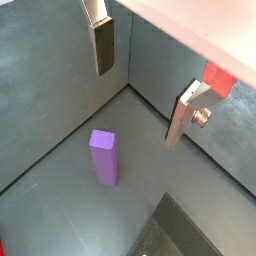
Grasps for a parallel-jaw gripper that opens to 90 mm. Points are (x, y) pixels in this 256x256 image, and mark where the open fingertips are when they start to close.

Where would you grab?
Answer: [[79, 158], [128, 151]]

